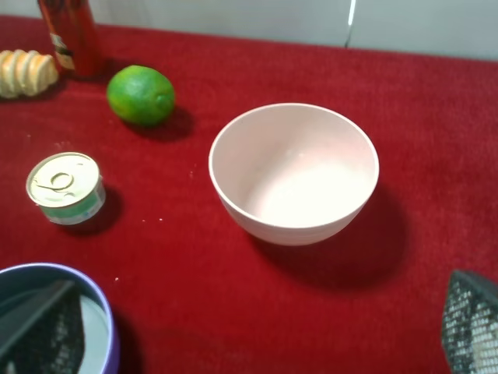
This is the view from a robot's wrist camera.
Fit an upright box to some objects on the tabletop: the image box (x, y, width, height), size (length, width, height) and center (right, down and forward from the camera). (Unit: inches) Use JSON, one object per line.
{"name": "small tin can", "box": [26, 152, 80, 73], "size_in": [2.6, 2.4, 1.5], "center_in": [-6.9, 0.2, 18.2]}
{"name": "white bowl", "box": [209, 103, 170, 142], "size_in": [5.7, 5.6, 2.9], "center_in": [1.6, 0.0, 17.3]}

